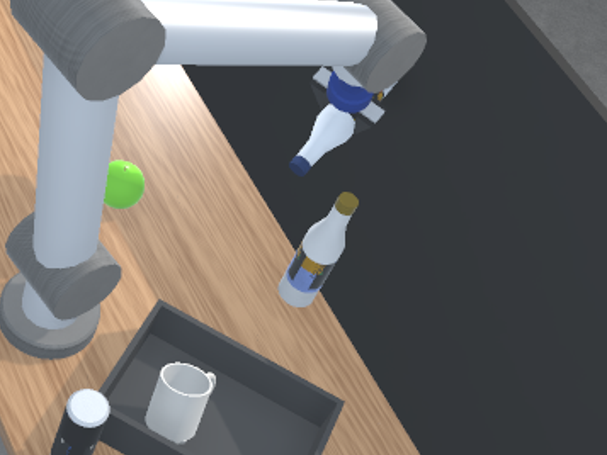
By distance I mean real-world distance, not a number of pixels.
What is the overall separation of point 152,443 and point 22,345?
0.766ft

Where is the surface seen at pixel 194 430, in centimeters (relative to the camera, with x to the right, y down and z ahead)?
(-14.6, 27.3, 144.6)

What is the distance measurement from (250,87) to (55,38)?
1102 mm

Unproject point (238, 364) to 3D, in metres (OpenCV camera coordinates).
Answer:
(-0.092, 0.195, 1.537)

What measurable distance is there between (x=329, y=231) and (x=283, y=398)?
25.0 centimetres

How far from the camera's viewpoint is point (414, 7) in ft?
5.518

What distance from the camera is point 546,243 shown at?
155.5cm

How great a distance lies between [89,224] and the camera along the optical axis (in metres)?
1.305

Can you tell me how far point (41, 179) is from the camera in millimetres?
1240

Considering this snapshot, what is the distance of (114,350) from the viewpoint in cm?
153.1

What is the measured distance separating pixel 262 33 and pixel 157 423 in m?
0.541

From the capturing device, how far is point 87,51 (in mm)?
1004

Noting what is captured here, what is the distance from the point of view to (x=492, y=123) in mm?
1594

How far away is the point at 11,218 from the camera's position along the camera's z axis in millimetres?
1614

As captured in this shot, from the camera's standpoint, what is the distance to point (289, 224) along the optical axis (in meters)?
2.101

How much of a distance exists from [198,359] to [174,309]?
3.68 inches

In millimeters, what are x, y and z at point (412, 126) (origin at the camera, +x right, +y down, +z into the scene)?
(174, -162, 1743)
